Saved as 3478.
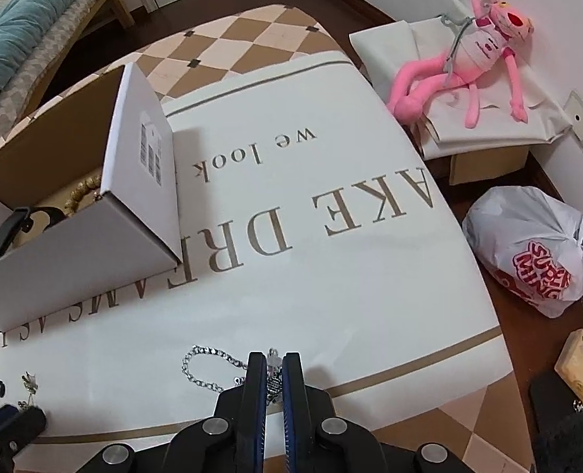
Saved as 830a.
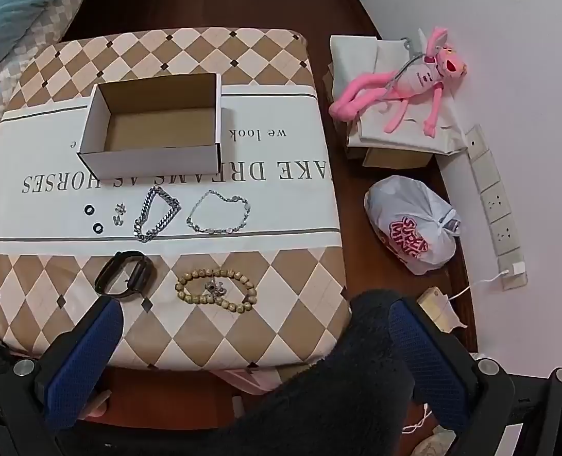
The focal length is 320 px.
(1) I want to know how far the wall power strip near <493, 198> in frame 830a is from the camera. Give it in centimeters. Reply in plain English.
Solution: The estimated depth of the wall power strip near <493, 198> in frame 830a from the camera is 70.0 cm.
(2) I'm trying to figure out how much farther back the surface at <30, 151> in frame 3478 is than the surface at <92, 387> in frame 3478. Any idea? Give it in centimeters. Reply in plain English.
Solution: The surface at <30, 151> in frame 3478 sits deeper in the scene than the surface at <92, 387> in frame 3478, by 3.9 cm.
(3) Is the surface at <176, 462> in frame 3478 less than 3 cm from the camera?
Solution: No.
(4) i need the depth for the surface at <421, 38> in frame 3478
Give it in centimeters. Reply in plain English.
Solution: Relative to the camera, the surface at <421, 38> in frame 3478 sits at a depth of 63.3 cm.
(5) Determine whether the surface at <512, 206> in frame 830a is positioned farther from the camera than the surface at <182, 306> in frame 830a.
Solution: Yes.
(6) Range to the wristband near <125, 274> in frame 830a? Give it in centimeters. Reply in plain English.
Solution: The z-distance from the camera to the wristband near <125, 274> in frame 830a is 35.3 cm.
